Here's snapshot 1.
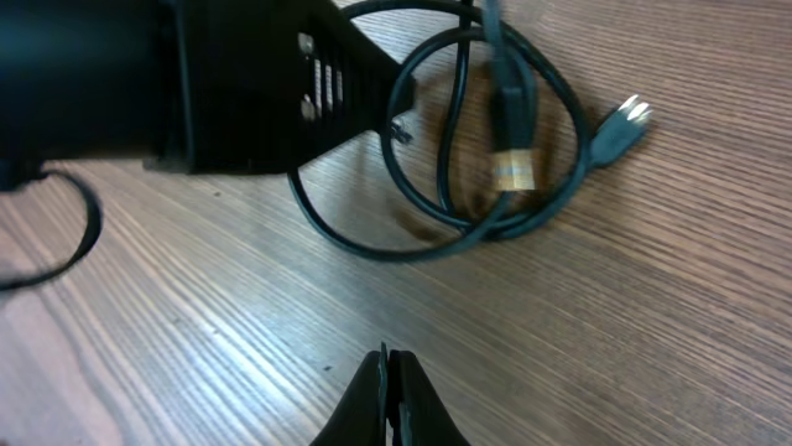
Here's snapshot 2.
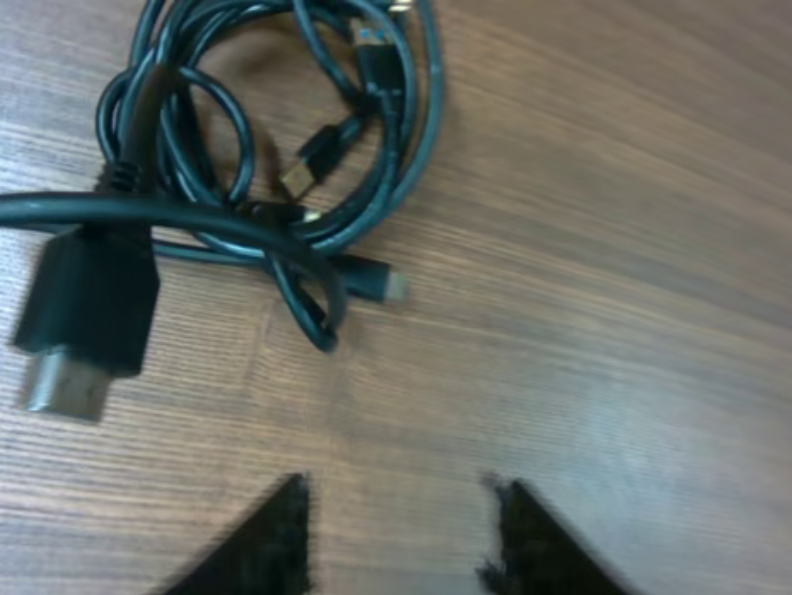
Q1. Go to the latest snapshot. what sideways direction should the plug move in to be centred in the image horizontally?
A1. right

